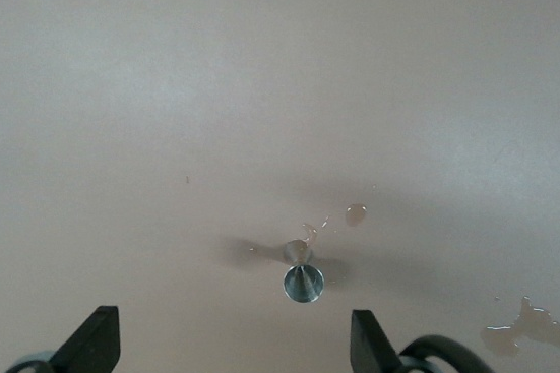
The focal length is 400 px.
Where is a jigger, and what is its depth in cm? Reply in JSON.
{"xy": [303, 278], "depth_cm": 48.2}
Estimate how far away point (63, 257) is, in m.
0.589
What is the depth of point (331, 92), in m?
0.551
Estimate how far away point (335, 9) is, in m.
0.538
